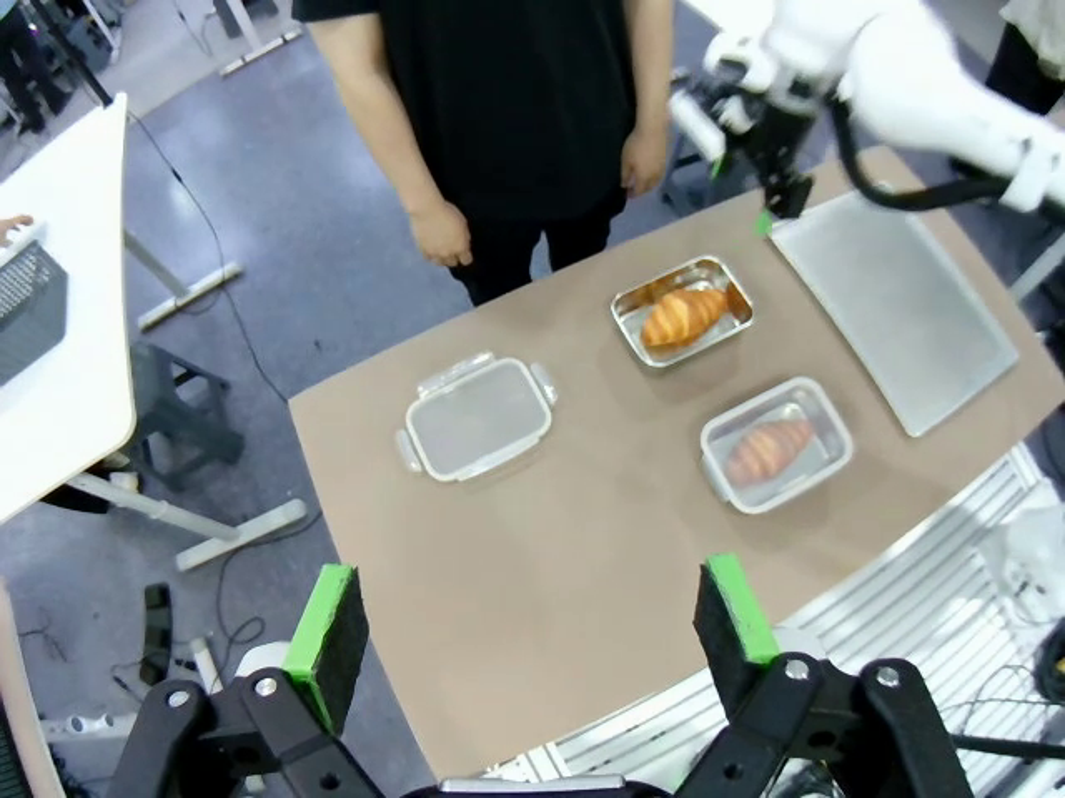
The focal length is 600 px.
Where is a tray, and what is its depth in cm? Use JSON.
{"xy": [704, 273], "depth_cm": 86.2}
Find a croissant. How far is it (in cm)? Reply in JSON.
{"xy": [771, 448], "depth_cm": 74.8}
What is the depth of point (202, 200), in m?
2.257
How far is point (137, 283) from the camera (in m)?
2.150
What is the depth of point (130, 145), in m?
2.499
